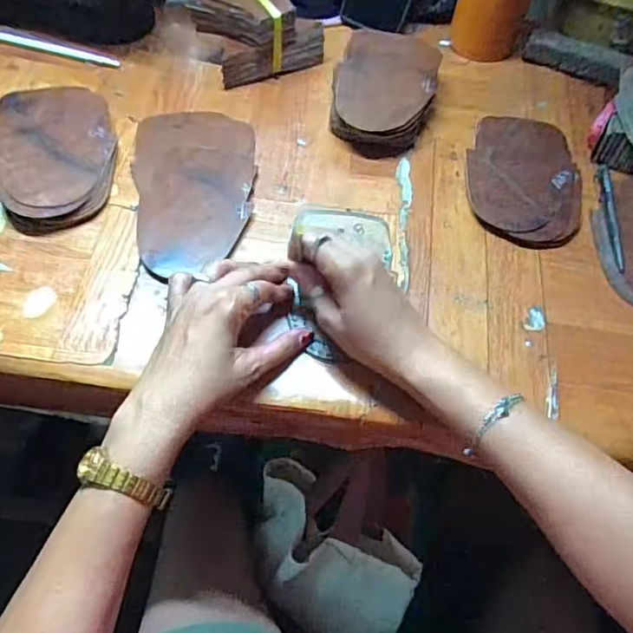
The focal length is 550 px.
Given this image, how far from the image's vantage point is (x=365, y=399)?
41.2 centimetres

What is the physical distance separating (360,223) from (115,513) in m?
0.307

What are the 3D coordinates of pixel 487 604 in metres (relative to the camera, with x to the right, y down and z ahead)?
(0.201, 0.339, 0.646)

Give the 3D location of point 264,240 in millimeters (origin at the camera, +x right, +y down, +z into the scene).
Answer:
(-45, -66, 479)

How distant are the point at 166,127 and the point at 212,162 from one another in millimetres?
72

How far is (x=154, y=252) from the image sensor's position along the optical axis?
1.503 ft

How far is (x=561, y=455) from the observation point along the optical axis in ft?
1.079

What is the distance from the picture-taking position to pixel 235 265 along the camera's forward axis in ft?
1.379

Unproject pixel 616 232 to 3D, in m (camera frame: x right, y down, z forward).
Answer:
(0.280, -0.078, 0.514)

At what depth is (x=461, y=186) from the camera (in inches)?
21.10

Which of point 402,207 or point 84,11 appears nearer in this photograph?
point 402,207

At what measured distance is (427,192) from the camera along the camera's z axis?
52.9cm

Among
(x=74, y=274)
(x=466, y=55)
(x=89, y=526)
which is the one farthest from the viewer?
(x=466, y=55)

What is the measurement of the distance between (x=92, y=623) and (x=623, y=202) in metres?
0.562

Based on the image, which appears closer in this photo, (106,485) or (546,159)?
(106,485)

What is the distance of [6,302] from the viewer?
434 millimetres

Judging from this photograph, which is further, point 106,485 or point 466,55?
point 466,55

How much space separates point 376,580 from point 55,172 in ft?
1.598

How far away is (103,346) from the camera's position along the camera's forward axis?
1.370ft

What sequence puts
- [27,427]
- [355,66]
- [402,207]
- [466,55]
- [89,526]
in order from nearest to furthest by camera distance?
[89,526]
[402,207]
[355,66]
[466,55]
[27,427]

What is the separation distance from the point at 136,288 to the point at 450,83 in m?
0.423

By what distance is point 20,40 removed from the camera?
0.598 meters

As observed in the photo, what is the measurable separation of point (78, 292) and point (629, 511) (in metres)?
0.408
